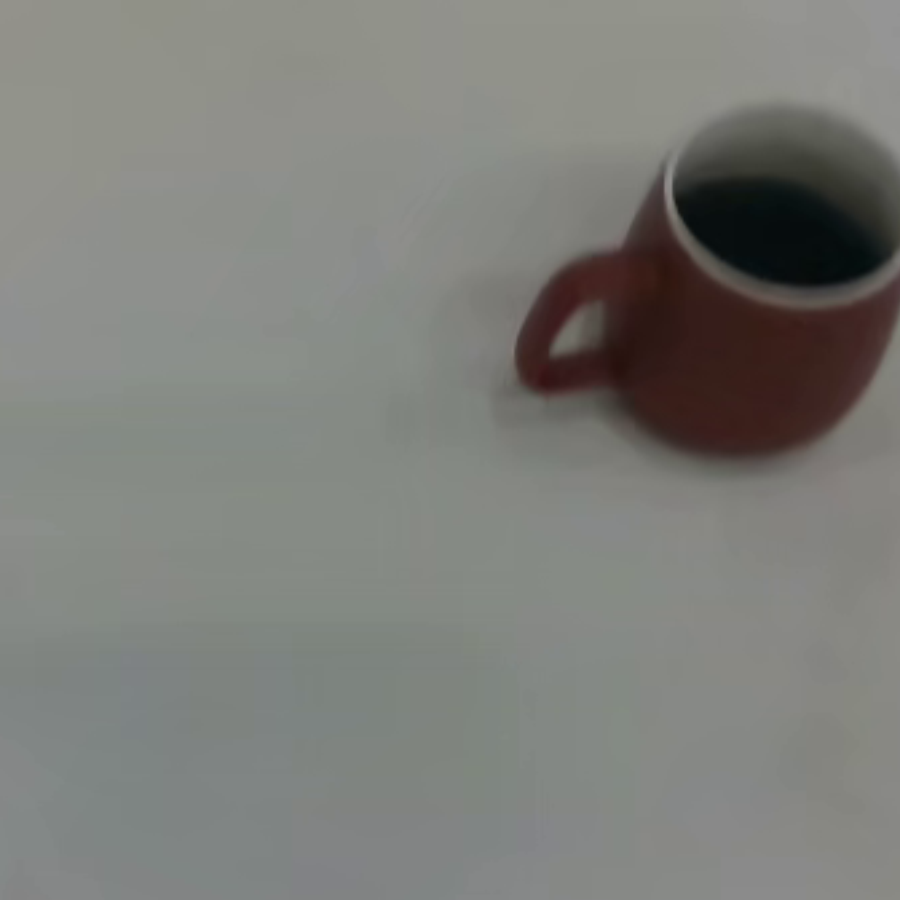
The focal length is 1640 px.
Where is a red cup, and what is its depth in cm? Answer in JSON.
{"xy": [729, 362], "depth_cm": 51.6}
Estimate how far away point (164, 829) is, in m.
0.513
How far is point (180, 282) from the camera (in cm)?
60.6
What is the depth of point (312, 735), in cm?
52.6
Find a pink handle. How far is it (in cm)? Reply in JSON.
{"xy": [604, 279], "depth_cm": 51.3}
